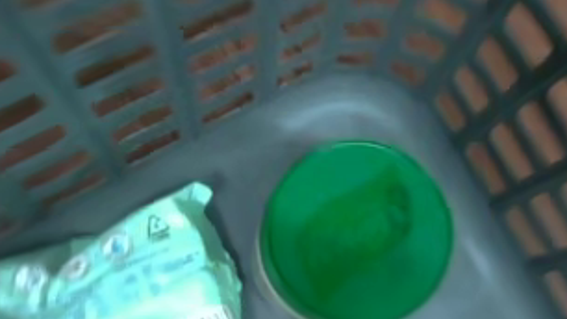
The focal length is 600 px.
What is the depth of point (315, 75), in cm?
28.0
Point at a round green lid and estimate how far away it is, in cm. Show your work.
Location: (354, 242)
Edges: (262, 234), (451, 234)
Span in the image = 451 - 262 = 189 px
Actual span ~ 6.6 cm
Distance = focal length * actual span / span in the image = 600 * 6.6 / 189 = 21.0 cm
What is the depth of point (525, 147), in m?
0.251
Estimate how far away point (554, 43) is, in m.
0.208
